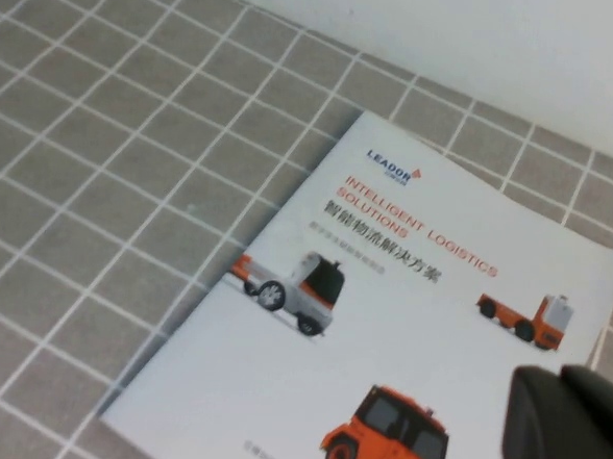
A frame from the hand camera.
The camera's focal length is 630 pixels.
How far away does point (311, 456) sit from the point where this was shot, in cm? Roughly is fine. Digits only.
35
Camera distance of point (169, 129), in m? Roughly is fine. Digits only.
0.46
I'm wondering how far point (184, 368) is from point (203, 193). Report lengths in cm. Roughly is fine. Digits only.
13
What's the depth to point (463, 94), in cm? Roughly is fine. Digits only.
52
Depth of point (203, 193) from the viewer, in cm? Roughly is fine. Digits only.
43
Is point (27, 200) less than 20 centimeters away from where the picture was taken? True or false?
false
